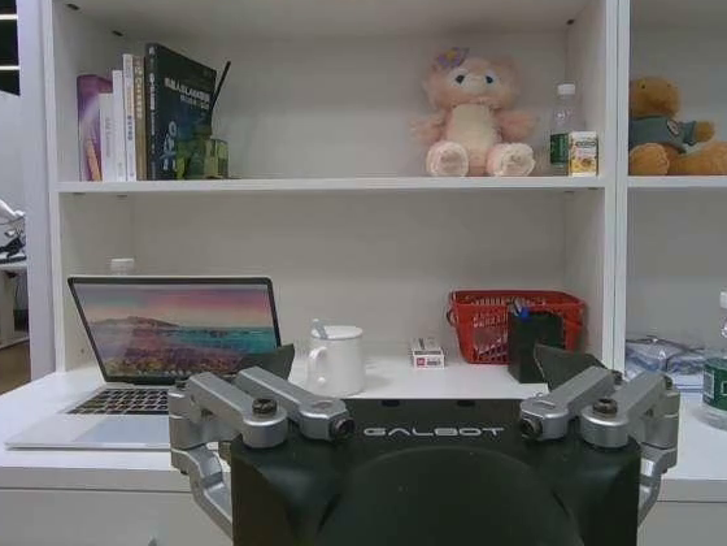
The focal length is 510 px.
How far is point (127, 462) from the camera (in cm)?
58.7
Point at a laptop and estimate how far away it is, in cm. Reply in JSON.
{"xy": [159, 330], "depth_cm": 76.7}
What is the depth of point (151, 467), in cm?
57.2
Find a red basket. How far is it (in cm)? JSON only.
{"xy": [477, 315], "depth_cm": 94.3}
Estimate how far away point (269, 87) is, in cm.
111.8
